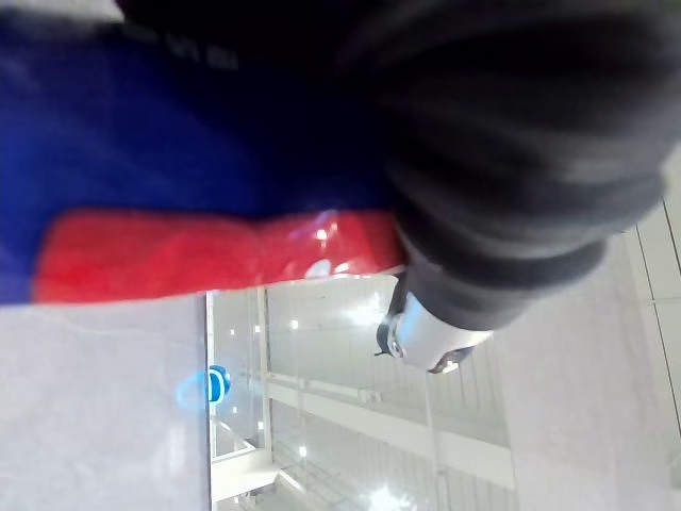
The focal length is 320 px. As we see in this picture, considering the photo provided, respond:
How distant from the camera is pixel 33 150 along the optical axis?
79mm

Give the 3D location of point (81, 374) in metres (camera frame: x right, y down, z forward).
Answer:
(-0.230, 0.092, 0.278)

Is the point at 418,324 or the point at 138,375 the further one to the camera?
the point at 138,375

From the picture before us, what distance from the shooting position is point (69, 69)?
0.271ft

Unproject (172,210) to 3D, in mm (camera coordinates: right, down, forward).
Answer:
(-54, -18, 99)

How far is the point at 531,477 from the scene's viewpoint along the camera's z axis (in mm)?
753

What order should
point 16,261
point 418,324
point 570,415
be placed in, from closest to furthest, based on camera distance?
point 16,261, point 418,324, point 570,415

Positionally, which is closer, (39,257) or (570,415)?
(39,257)

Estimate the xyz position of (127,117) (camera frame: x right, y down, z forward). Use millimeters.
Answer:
(-64, -44, 94)

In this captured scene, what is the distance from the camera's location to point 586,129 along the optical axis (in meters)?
0.081

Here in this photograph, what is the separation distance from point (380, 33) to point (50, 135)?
0.282 feet

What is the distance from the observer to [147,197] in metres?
0.095

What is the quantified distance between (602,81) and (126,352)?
0.371 metres

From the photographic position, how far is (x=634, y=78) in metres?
0.071

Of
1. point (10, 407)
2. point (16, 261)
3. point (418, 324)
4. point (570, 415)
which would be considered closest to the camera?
point (16, 261)

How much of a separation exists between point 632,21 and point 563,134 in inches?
1.09

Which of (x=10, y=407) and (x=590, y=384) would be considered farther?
(x=590, y=384)

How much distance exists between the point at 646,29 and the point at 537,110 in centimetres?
2.6

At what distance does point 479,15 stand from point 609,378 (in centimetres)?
113.2

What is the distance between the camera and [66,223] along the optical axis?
85 millimetres

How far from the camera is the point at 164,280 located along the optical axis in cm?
10.2

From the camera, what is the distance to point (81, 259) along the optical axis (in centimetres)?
8.7

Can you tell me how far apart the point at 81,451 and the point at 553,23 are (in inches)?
15.59
